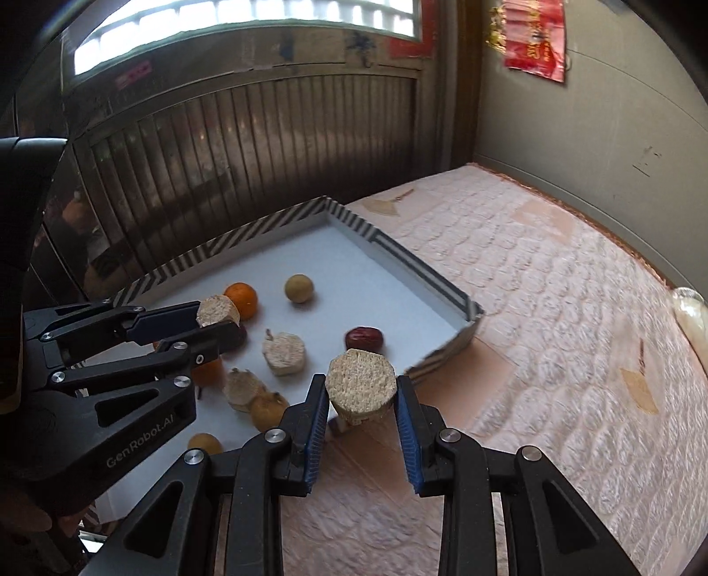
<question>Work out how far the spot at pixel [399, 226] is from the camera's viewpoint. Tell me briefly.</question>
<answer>The camera is 0.318 metres from the spot at pixel [399, 226].</answer>
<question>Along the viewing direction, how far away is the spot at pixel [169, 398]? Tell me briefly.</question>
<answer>Its depth is about 0.074 metres.</answer>
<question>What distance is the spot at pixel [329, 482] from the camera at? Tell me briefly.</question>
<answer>Around 0.140 metres.</answer>
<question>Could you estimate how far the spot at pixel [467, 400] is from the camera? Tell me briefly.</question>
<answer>I'd estimate 0.171 metres.</answer>
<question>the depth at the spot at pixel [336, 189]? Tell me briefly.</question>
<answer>Somewhere near 0.483 metres.</answer>
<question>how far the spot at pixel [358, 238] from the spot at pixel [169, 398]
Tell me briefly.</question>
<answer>About 0.239 metres.</answer>
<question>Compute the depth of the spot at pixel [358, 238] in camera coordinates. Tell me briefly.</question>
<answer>Estimated at 0.276 metres.</answer>
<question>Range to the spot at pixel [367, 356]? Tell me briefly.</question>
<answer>Around 0.120 metres.</answer>
